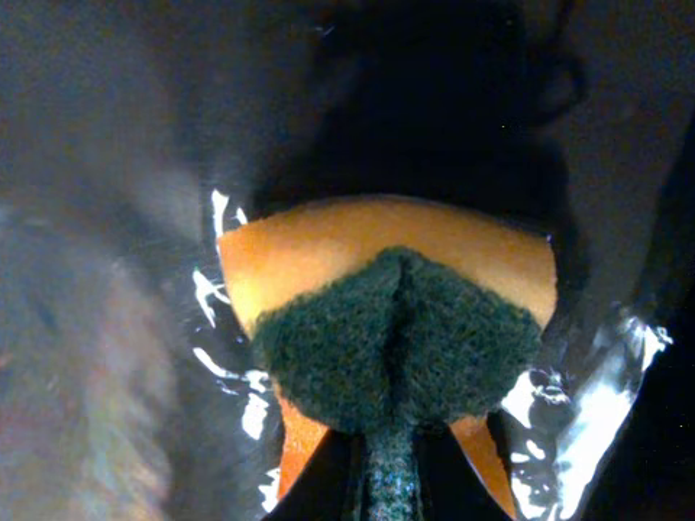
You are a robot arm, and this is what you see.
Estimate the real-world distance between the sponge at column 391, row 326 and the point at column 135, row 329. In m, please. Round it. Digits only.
0.07
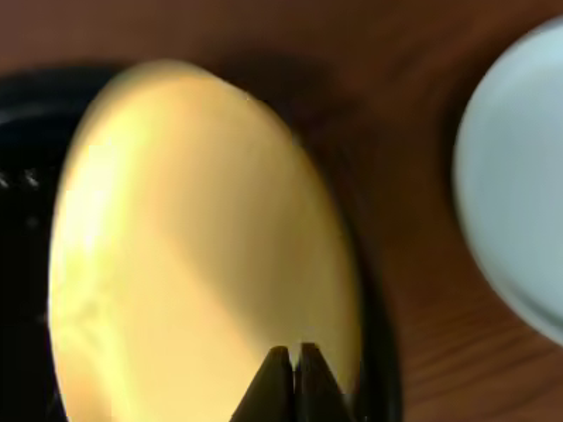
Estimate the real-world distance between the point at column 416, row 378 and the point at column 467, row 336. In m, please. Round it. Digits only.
0.03
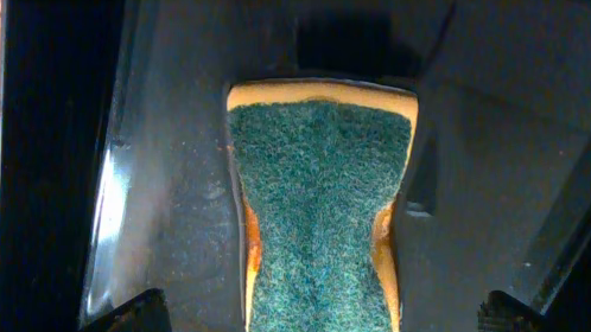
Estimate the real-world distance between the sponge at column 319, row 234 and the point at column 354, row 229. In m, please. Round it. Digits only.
0.01
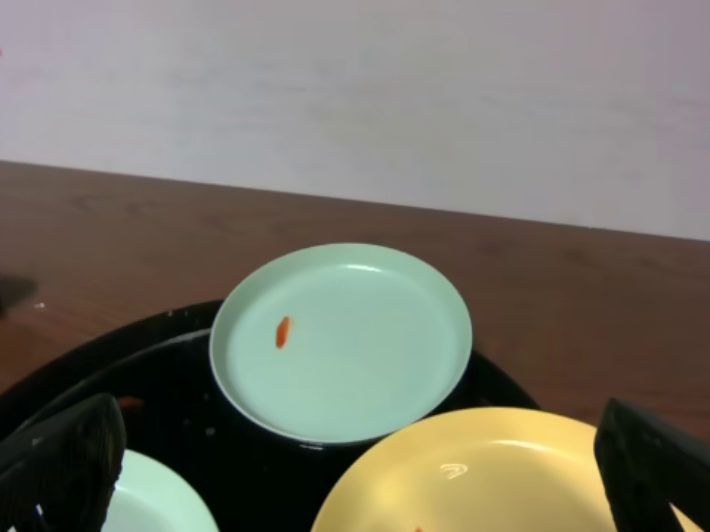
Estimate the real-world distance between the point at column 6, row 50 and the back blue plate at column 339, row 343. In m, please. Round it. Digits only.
0.64
